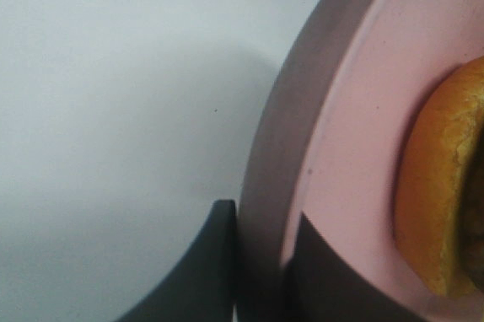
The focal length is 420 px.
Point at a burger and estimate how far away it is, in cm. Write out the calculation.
Location: (447, 195)
Edge pixels: (454, 71), (454, 297)
Size in pixels = 297 − 71 = 226 px
Actual size ≈ 8.2 cm
Distance from the camera = focal length × actual size ÷ size in pixels = 420 × 8.2 ÷ 226 = 15.2 cm
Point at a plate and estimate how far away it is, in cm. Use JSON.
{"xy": [354, 126], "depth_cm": 13.7}
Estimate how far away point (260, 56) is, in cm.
30.0
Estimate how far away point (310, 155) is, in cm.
8.3
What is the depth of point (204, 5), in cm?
26.5
